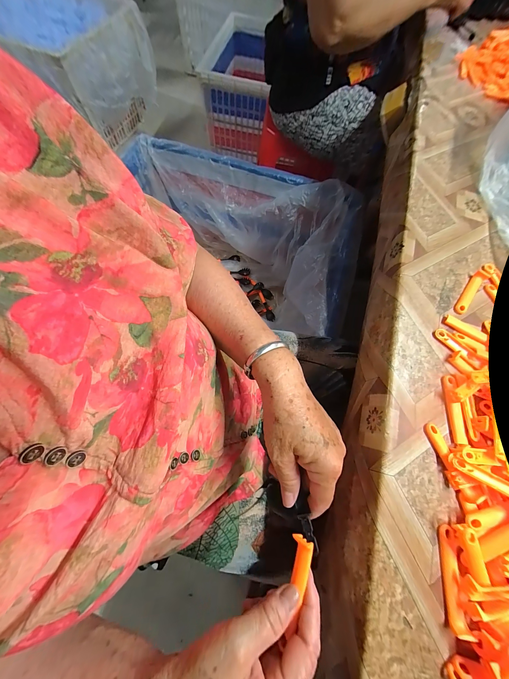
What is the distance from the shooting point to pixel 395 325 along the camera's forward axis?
0.301m

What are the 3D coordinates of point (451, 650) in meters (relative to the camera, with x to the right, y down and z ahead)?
(0.170, 0.268, 0.197)

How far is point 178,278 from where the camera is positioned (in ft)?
0.645

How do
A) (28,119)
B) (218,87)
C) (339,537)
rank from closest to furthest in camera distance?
1. (28,119)
2. (339,537)
3. (218,87)

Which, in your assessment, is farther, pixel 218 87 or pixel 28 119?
pixel 218 87

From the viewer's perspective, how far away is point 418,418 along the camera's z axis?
26.2cm

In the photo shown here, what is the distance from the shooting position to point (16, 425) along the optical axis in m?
0.119

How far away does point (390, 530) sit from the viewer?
225 mm

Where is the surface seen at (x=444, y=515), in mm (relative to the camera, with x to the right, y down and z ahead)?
(192, 178, 232)

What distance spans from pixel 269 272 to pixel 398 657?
3.516 ft

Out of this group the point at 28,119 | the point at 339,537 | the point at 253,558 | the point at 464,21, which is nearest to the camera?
the point at 28,119

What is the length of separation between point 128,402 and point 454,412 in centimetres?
33.9

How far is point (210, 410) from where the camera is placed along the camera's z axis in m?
0.261

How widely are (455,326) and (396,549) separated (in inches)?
10.45

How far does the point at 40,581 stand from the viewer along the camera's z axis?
0.485ft

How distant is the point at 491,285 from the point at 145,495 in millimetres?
480

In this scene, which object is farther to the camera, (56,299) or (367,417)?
(367,417)

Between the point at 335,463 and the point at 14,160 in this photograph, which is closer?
the point at 14,160

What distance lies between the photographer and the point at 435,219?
1.187 feet

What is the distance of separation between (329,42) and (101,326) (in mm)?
760

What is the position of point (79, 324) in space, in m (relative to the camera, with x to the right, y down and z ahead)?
(-0.113, -0.010, 0.148)

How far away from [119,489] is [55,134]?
223mm

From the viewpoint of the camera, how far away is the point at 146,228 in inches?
6.51
